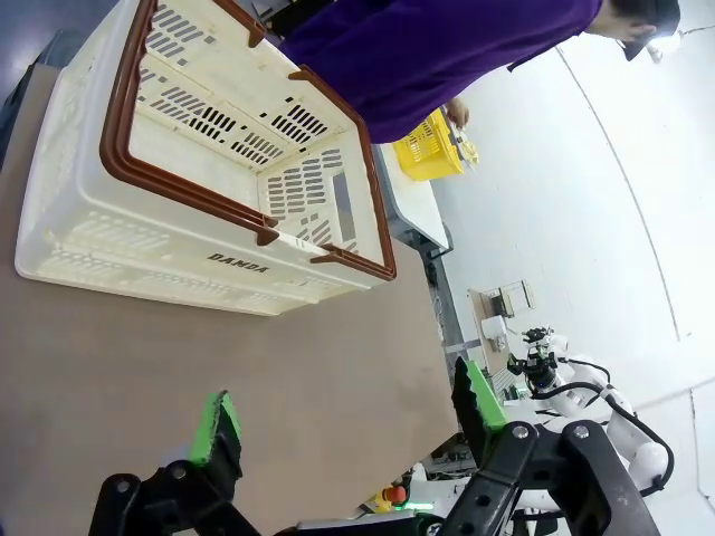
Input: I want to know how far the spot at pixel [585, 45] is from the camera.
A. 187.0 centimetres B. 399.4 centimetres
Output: B. 399.4 centimetres
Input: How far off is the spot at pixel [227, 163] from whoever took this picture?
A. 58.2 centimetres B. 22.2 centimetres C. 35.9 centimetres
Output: A. 58.2 centimetres
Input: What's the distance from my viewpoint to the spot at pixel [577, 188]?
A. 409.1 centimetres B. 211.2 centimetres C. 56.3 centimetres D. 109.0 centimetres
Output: A. 409.1 centimetres
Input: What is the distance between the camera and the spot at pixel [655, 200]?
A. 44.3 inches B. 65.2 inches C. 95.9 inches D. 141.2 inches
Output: D. 141.2 inches
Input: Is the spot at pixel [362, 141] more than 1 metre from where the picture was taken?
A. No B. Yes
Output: A. No
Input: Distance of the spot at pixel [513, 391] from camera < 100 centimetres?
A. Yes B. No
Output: B. No
